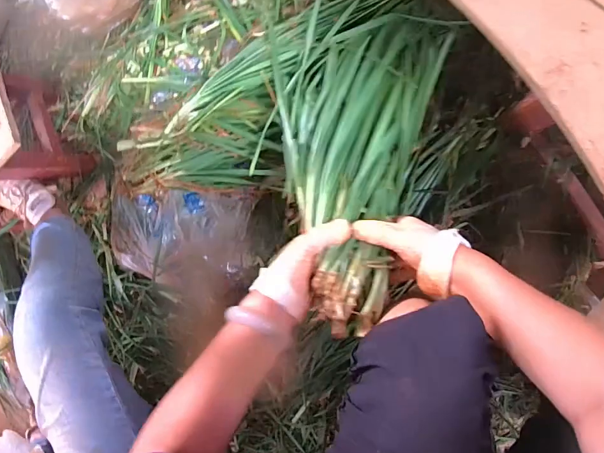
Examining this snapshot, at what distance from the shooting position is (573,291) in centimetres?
56.9

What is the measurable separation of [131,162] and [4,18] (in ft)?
2.780

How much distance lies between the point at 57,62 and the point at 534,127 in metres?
0.990

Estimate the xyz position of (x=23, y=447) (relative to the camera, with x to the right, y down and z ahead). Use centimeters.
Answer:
(-47.0, 39.7, 47.2)

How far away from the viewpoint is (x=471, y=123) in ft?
1.808

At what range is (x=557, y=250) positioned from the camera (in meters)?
0.589

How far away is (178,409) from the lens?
1.059 ft

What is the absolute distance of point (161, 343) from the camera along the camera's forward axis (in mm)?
788

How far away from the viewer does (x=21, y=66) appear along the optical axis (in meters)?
0.827

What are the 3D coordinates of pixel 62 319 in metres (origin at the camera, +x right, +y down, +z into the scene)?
(-0.275, 0.111, 0.385)

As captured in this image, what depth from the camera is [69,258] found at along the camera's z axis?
19.78 inches

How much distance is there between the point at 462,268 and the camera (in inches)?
13.61

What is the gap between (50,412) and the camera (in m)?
0.360

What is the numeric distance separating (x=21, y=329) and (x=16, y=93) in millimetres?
597

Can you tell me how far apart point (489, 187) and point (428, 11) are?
310 mm

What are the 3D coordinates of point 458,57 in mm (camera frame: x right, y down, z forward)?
(275, -284, 590)
